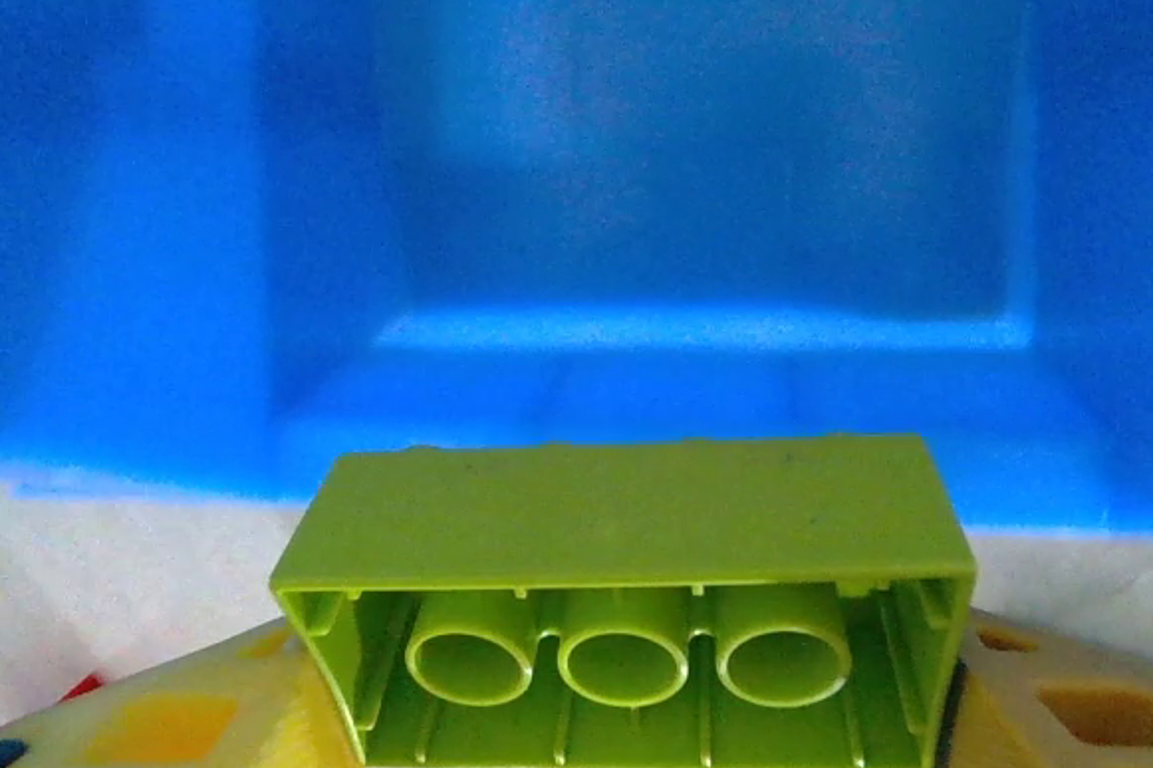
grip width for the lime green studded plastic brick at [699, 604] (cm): 3.6
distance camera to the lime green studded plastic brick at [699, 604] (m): 0.082
